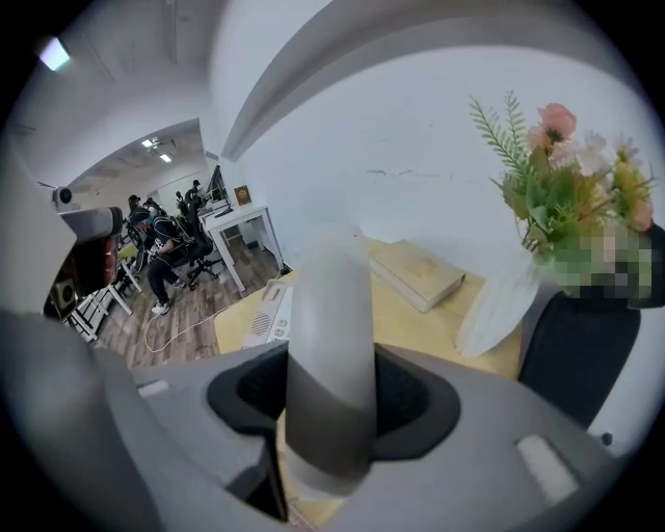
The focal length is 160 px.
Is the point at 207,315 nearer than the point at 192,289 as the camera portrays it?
Yes

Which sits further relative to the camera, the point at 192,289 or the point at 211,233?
the point at 192,289

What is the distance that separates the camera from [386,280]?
41.1 centimetres

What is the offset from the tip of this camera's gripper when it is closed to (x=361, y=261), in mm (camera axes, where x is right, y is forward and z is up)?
(27, 9, 57)

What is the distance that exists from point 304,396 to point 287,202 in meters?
1.195

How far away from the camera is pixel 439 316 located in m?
0.302

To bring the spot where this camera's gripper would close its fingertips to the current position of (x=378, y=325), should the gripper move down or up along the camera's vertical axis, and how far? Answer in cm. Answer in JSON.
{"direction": "down", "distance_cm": 7.3}

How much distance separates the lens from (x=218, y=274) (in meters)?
1.994

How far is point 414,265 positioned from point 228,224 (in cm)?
156.6

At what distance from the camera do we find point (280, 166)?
3.079ft

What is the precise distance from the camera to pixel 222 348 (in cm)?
30.2

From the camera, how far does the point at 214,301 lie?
5.077 ft

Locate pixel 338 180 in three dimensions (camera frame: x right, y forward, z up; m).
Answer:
(0.016, 0.631, 0.375)

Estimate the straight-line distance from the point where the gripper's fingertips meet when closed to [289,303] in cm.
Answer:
23.2

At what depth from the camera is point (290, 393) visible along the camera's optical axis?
81 millimetres

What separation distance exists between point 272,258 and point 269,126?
1.637 m

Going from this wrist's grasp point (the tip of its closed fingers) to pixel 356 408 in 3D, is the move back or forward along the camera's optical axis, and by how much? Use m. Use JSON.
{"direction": "back", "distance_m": 0.031}

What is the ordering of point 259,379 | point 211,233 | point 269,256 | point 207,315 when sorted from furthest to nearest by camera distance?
1. point 269,256
2. point 207,315
3. point 211,233
4. point 259,379

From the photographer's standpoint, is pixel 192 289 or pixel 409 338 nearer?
pixel 409 338

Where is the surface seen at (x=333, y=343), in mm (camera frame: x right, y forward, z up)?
(-1, 92, -48)

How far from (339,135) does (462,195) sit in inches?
19.23

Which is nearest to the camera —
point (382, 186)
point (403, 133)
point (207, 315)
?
point (403, 133)

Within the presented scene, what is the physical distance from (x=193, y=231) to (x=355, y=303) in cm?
244.6

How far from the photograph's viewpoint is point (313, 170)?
28.30 inches

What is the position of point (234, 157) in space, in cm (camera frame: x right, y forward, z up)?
(-139.2, 170.2, 151.8)

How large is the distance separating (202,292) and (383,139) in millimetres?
2431

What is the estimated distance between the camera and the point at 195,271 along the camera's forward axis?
1878 mm
